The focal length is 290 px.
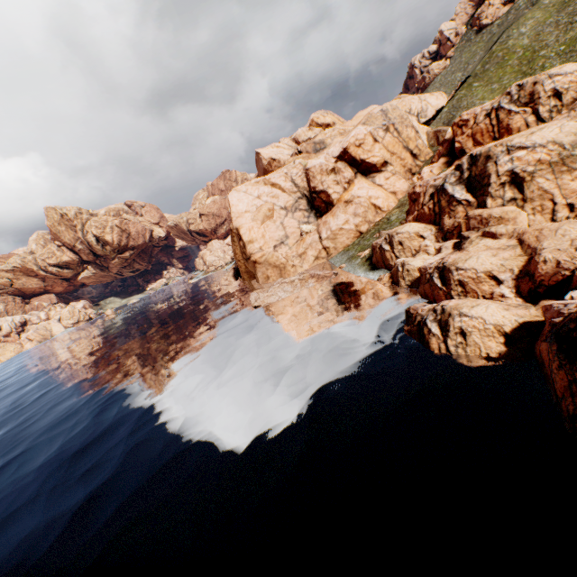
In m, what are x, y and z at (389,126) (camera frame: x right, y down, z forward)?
(20.08, -32.32, 57.62)

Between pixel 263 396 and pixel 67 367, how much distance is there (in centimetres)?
5039

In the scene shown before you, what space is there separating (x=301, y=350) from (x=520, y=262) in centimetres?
1603

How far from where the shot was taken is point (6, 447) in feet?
92.5

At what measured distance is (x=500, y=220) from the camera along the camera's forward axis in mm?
22500

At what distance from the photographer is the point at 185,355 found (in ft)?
110

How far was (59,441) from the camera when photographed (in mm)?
25125

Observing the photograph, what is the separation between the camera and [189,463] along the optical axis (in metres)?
16.2

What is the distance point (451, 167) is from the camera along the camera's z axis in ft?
165

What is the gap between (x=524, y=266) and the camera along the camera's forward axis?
1748 cm

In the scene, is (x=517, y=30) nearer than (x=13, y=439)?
No

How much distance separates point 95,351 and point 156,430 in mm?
44936

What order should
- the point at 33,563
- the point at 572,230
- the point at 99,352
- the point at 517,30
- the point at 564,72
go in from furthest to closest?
the point at 517,30 > the point at 99,352 > the point at 564,72 > the point at 572,230 > the point at 33,563

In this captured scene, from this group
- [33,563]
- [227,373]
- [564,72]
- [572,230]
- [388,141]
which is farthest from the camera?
[388,141]

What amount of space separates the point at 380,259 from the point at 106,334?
67322 mm

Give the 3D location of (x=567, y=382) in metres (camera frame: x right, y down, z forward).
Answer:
(10.10, 3.41, 10.45)

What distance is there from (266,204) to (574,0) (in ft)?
266

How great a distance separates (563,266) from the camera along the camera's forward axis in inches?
590

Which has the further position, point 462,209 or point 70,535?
point 462,209

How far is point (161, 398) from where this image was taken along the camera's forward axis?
2525cm

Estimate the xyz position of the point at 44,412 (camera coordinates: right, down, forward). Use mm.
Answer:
(-28476, 14475, 33688)

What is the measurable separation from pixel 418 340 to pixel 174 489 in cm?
1636

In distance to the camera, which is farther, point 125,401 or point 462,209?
point 125,401
